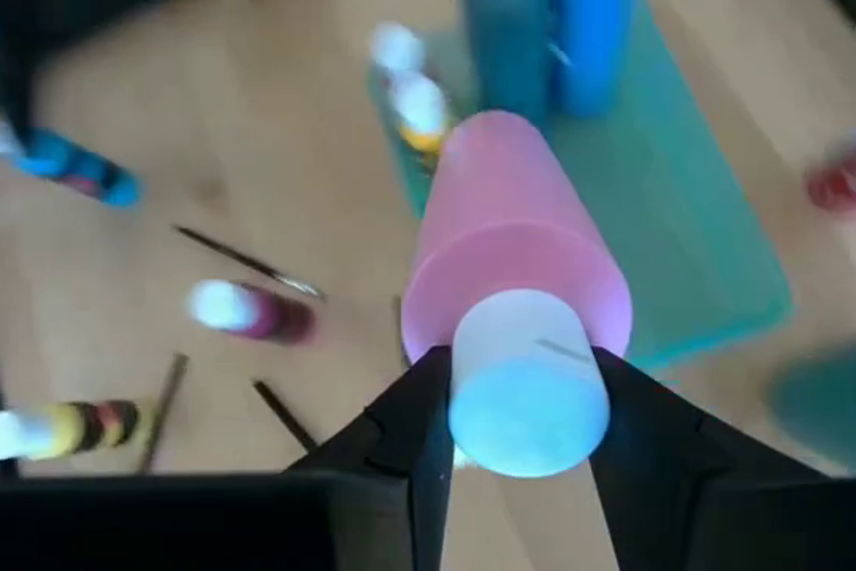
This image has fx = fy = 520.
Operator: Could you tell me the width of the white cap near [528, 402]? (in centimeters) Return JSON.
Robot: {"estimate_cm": 2.5}
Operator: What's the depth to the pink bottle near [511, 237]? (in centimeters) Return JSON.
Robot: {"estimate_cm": 10.6}
